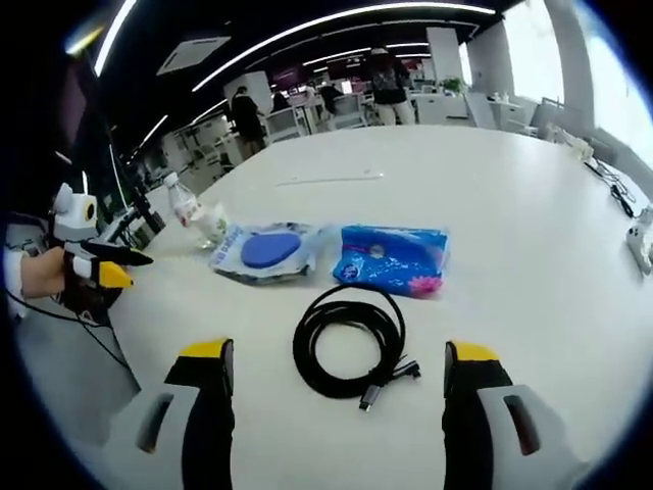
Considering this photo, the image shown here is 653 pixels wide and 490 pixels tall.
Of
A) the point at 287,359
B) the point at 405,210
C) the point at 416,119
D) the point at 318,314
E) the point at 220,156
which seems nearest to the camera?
the point at 287,359

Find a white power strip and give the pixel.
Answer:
(641, 250)

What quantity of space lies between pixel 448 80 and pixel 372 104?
1.300m

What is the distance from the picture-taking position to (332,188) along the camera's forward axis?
1.521 ft

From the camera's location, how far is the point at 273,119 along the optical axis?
93.37 inches

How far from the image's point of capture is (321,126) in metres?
3.524

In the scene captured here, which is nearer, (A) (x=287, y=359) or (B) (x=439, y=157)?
(A) (x=287, y=359)

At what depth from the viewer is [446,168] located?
432 millimetres

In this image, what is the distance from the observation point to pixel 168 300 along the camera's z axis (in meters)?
0.309

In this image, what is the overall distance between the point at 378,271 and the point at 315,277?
0.081m

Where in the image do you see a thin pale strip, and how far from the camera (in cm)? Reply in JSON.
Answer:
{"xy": [332, 180], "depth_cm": 50.0}

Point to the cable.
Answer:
[349,341]

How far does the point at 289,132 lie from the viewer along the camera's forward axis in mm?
2567

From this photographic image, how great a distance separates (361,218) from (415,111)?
285.4 cm

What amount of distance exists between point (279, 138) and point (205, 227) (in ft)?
8.839

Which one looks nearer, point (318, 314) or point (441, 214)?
point (318, 314)

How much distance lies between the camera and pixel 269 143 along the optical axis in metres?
2.559

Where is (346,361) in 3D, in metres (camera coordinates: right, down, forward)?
(0.009, 0.108, 0.187)

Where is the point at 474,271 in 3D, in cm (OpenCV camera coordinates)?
(16.8, 2.7, 22.3)

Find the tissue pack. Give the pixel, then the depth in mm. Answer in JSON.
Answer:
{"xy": [393, 259], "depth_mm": 256}

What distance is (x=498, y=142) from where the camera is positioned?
542mm
